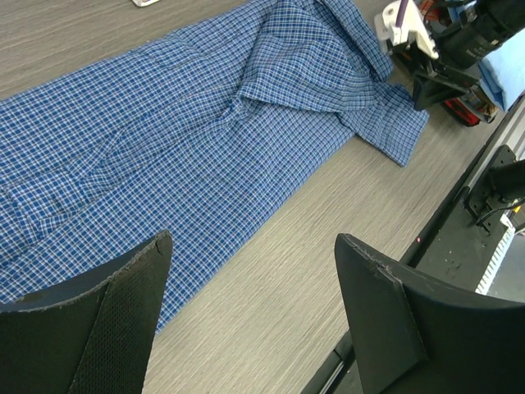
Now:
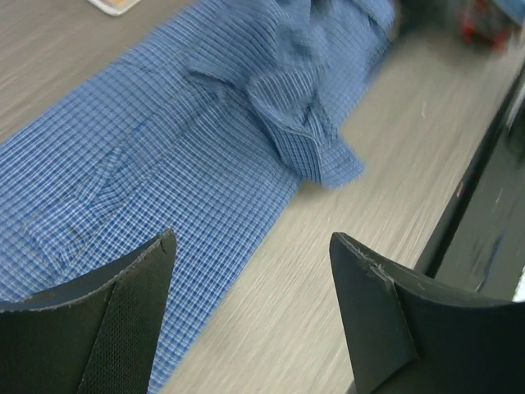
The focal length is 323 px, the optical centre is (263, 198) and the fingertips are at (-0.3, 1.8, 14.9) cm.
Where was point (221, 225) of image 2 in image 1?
[205, 227]
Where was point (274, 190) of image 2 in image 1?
[261, 202]
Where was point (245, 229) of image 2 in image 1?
[227, 235]
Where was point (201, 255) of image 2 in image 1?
[179, 252]
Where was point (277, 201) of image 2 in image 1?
[261, 214]
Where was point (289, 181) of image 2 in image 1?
[276, 197]
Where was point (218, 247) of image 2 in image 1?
[197, 248]
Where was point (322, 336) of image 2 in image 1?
[277, 351]
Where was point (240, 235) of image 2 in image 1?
[221, 240]
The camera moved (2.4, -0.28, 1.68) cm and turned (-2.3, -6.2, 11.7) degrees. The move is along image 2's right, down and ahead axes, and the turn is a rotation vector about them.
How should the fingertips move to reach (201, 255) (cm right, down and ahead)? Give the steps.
In image 1: (179, 252)
Lens distortion: small
With the camera's turn undone = (179, 252) rotated by (2.3, 6.2, -11.7) degrees = (227, 250)
Parallax in x = 227 − 201 = 26 px
Pixels from centre = 227 − 263 = -36 px
Depth = (focal length × move right − pixels from centre × move ahead) ÷ parallax = (323 × 2.4 − (-36) × 1.68) ÷ 26 = (775.2 − (-60.48)) ÷ 26 = 835.68 ÷ 26 = 32.1 cm
Right of the camera = (x − centre x) × depth ÷ focal length = (201 − 263) × 32.1 ÷ 323 = -6.2 cm
Down from the camera = (y − centre y) × depth ÷ focal length = (255 − 198) × 32.1 ÷ 323 = 5.7 cm
From the fingertips = (right, down, depth) − fingertips = (-6.2, 5.7, 32.1) − (-0.3, 1.8, 14.9) = (-5.9, 3.9, 17.2) cm
If I closed now, would that point be between the fingertips? no
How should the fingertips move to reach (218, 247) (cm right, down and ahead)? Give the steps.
In image 1: (197, 248)
Lens distortion: small
With the camera's turn undone = (197, 248) rotated by (2.3, 6.2, -11.7) degrees = (243, 243)
Parallax in x = 243 − 218 = 25 px
Pixels from centre = 243 − 263 = -20 px
Depth = (focal length × move right − pixels from centre × move ahead) ÷ parallax = (323 × 2.4 − (-20) × 1.68) ÷ 25 = (775.2 − (-33.6)) ÷ 25 = 808.8 ÷ 25 = 32.4 cm
Right of the camera = (x − centre x) × depth ÷ focal length = (218 − 263) × 32.4 ÷ 323 = -4.5 cm
Down from the camera = (y − centre y) × depth ÷ focal length = (247 − 198) × 32.4 ÷ 323 = 4.9 cm
From the fingertips = (right, down, depth) − fingertips = (-4.5, 4.9, 32.4) − (-0.3, 1.8, 14.9) = (-4.2, 3.1, 17.5) cm
If I closed now, would that point be between the fingertips? no
